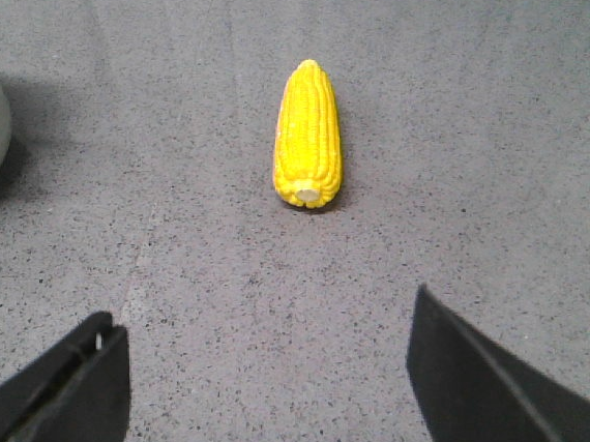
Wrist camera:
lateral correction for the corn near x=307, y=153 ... right
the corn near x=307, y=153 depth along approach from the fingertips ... 26.1cm
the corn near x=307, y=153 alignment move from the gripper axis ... 3.3cm right / 2.4cm down
